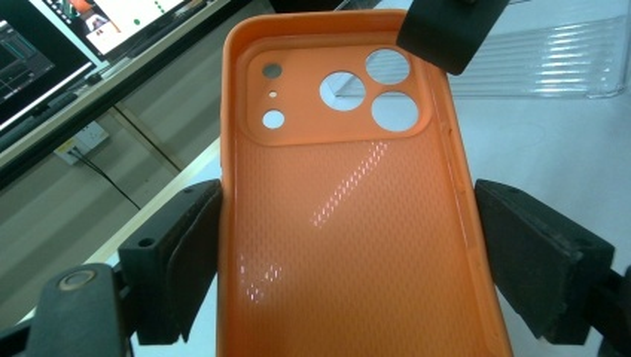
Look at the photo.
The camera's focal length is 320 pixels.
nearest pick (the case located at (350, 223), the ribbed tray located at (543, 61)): the case
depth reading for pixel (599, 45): 23.2 cm
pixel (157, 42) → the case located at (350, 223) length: 162.2 cm
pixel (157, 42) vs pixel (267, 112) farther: pixel (157, 42)
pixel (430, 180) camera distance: 9.2 cm
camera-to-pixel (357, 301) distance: 8.1 cm
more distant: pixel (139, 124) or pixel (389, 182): pixel (139, 124)
